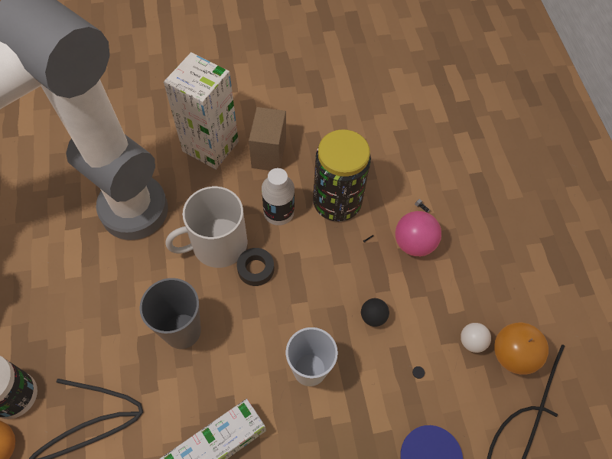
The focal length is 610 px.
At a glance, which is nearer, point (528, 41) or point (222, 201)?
point (222, 201)

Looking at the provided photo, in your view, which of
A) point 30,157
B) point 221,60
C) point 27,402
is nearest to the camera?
point 27,402

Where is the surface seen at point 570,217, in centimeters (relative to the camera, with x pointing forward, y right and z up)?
(103.3, 44.6, 2.0)

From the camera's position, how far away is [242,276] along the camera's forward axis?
3.115 ft

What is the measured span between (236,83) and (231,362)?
531 millimetres

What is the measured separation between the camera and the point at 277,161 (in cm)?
103.4

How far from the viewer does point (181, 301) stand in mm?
898

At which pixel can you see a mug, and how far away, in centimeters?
(213, 221), 101.0 centimeters

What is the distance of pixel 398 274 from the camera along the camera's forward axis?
978mm

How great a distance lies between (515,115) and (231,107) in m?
0.526

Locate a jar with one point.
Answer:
(340, 174)

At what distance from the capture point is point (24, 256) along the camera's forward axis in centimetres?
97.8

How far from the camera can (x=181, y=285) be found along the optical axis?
85.3 centimetres

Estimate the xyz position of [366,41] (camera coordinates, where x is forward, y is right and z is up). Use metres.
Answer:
(1.207, 0.119, 0.371)

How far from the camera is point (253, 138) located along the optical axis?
994 mm

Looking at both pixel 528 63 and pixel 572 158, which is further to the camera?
pixel 528 63

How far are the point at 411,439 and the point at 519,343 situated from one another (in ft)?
0.664

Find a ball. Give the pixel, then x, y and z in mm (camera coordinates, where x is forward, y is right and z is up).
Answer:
[418,233], at (936, 171, -6)

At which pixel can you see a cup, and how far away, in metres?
(311, 355), 0.910 metres

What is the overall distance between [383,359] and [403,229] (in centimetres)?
20.1

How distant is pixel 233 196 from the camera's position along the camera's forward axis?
3.030 ft
